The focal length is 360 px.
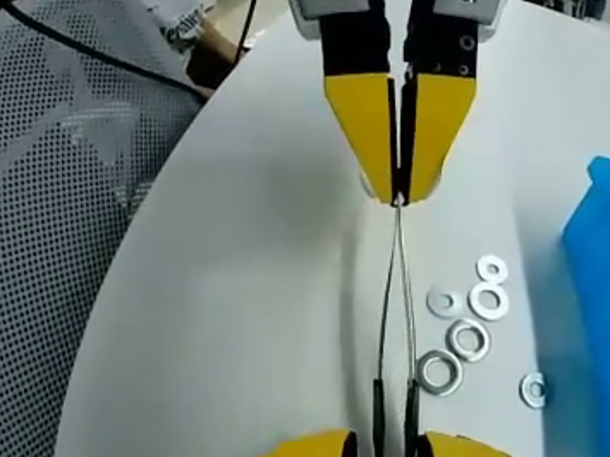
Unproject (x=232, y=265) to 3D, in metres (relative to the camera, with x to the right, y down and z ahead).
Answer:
(-0.035, 0.017, 0.172)

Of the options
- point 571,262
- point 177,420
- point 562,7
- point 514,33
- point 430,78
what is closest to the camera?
point 430,78

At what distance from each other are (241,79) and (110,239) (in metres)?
0.167

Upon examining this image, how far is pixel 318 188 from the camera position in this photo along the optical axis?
20.0 centimetres

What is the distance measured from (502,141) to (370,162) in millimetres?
158

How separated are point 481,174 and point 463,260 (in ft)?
0.228

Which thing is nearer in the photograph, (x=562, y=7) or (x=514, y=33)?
(x=514, y=33)

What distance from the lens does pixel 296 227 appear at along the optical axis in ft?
0.601

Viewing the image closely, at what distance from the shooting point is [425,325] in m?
0.143

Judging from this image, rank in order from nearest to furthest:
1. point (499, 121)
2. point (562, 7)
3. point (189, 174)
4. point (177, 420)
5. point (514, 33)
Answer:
point (177, 420) → point (189, 174) → point (499, 121) → point (514, 33) → point (562, 7)

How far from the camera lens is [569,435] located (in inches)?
3.97

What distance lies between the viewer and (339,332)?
0.145 meters

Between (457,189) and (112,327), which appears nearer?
(112,327)

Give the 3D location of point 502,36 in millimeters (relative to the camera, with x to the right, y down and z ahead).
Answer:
(234, -259, 373)

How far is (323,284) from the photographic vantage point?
6.34 inches

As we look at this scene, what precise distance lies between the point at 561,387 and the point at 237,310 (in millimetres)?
146

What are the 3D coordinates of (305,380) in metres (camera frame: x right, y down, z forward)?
(-0.002, 0.059, 0.134)

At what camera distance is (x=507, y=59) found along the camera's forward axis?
0.323 m

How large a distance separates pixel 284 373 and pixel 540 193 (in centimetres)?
18.0

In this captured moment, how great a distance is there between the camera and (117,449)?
4.67 inches

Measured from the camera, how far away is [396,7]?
43.2 cm

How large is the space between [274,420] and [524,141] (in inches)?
9.43

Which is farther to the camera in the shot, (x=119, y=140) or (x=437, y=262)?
(x=119, y=140)
